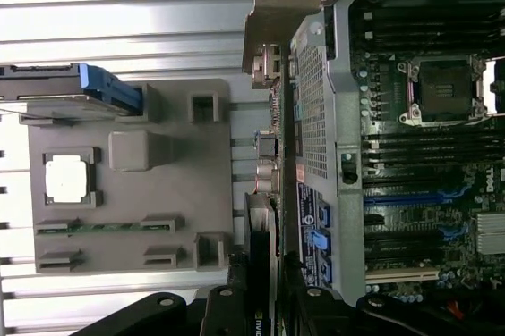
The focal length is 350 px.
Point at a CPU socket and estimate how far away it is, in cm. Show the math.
Position in the image: (442, 84)
Edges: (406, 92), (481, 89)
Span in the image = sqrt((481 - 406)^2 + (92 - 89)^2) = 75 px
Real span: about 8.2 cm
Depth = focal length * real span / span in the image = 350 * 8.2 / 75 = 38.3 cm
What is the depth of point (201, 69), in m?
0.391
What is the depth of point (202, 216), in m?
0.391
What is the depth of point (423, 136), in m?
0.379
